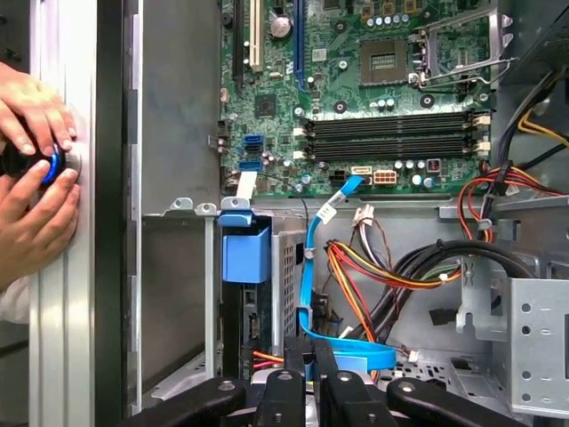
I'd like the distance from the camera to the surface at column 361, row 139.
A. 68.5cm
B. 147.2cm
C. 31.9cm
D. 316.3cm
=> C
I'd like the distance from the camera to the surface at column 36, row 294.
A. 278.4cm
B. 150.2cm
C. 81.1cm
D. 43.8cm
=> D
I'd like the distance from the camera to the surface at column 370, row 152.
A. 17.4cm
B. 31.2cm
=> B
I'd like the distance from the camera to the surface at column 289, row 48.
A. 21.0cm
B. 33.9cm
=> B
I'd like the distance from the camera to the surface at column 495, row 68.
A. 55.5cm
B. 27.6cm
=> B
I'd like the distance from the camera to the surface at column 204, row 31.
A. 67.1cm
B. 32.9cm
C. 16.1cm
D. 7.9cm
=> B
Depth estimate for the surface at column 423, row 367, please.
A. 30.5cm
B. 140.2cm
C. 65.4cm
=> A
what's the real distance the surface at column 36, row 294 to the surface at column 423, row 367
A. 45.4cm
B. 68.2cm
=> A
